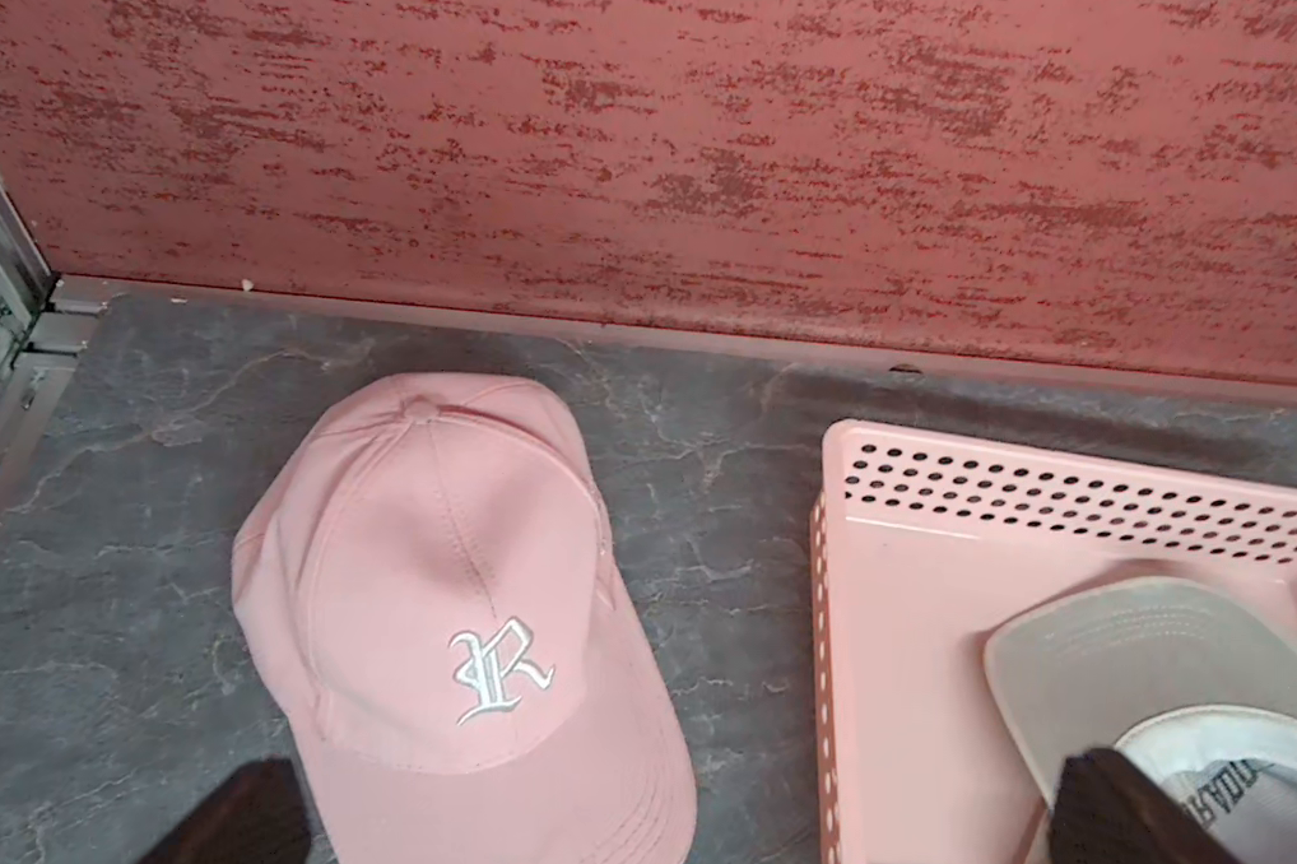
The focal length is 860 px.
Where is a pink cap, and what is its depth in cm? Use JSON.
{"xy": [428, 598], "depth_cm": 35.9}
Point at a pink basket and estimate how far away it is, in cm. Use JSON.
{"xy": [963, 529], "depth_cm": 52.2}
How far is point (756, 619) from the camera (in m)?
0.48
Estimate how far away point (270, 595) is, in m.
0.38
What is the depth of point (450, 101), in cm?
47.3
